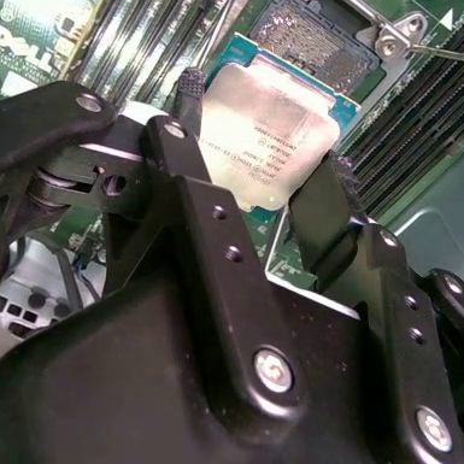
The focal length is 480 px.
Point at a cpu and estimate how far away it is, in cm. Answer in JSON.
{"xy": [270, 131], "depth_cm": 14.3}
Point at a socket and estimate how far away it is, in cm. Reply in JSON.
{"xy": [319, 36], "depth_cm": 19.2}
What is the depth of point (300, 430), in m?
0.064
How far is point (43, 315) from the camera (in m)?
0.287
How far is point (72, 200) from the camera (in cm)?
10.2
